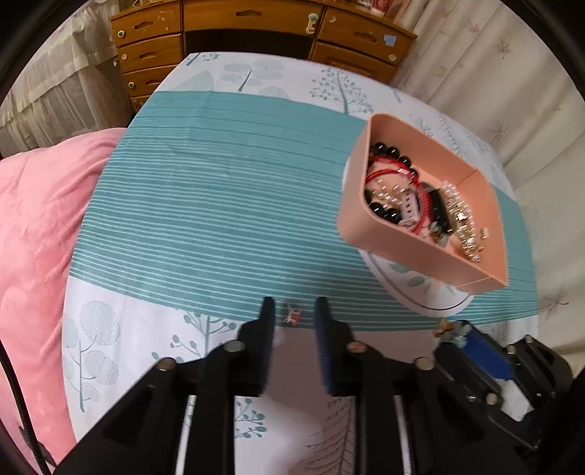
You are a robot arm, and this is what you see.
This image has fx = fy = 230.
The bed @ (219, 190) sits 165 millimeters from the camera.
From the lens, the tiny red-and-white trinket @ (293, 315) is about 147 millimeters away.
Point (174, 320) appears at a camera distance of 131 millimeters.
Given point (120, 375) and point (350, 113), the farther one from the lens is point (350, 113).
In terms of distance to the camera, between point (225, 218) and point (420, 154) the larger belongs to point (420, 154).
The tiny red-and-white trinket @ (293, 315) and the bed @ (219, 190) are 108 millimeters apart.
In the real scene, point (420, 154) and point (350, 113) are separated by 95 millimeters, point to point.
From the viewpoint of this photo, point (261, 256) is 156 millimeters away.
